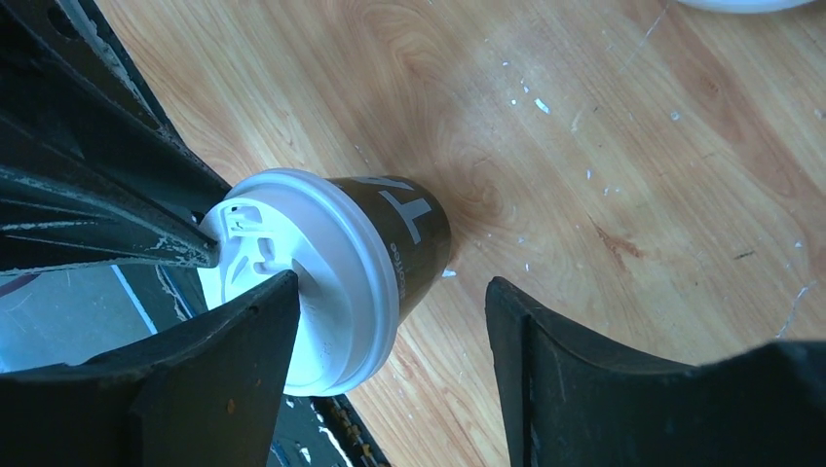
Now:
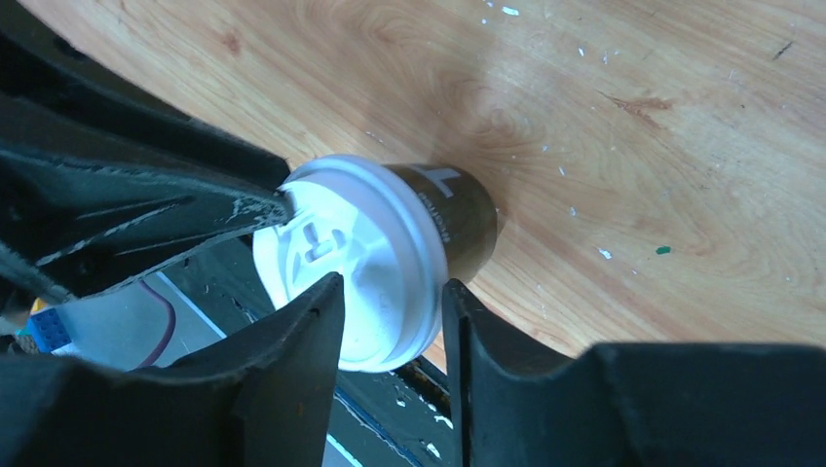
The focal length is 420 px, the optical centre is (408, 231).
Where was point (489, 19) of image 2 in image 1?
[519, 103]
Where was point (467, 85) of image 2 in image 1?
[473, 150]
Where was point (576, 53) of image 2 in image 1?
[583, 173]
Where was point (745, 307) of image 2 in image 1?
hidden
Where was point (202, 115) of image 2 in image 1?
[176, 38]
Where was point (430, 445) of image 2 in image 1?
[304, 449]
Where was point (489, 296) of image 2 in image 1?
[416, 345]
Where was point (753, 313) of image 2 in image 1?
hidden
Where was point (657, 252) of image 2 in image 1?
hidden
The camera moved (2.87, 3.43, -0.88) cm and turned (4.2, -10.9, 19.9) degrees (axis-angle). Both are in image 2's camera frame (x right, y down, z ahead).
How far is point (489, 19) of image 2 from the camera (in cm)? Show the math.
Same point in image 1: (519, 103)
Lens distortion: small
Corrected for the turn = (519, 103) rotated by (-4.2, 10.9, -19.9) degrees = (556, 84)
Parallax in x = 556 − 489 = 67 px
Pixels from centre = 556 − 408 = 148 px
Depth = (focal length × move right − pixels from centre × move ahead) ÷ parallax = (420 × 2.87 − 148 × (-0.88)) ÷ 67 = (1205.4 − (-130.24)) ÷ 67 = 1335.64 ÷ 67 = 19.9 cm
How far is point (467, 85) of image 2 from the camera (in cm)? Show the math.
Same point in image 1: (473, 150)
Lens distortion: small
Corrected for the turn = (473, 150) rotated by (-4.2, 10.9, -19.9) degrees = (527, 147)
Parallax in y = 147 − 85 = 62 px
Pixels from centre = 147 − 231 = -84 px
Depth = (focal length × move down − pixels from centre × move ahead) ÷ parallax = (420 × 3.43 − (-84) × (-0.88)) ÷ 62 = (1440.6 − 73.92) ÷ 62 = 1366.68 ÷ 62 = 22.0 cm
